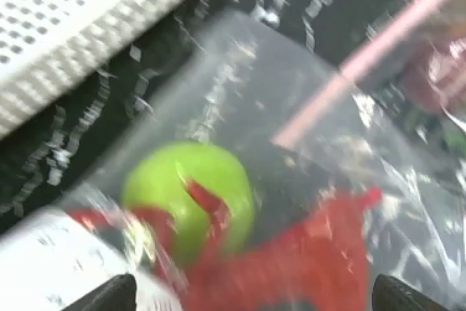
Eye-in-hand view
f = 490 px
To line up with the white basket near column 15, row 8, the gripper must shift left.
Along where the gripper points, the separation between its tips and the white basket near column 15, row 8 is 0.28 meters.
